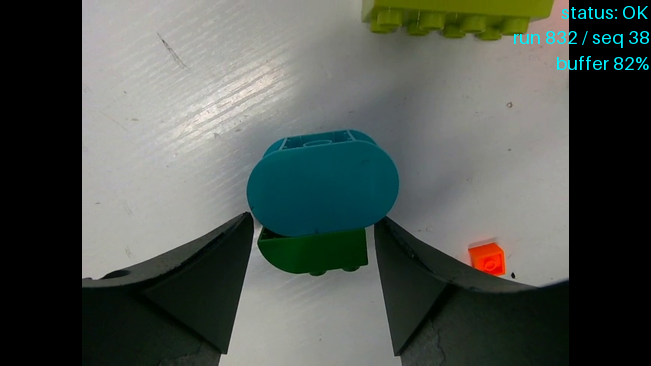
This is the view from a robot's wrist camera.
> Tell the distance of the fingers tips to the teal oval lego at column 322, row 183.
About 0.038 m
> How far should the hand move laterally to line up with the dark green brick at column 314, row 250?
Right by 0.002 m
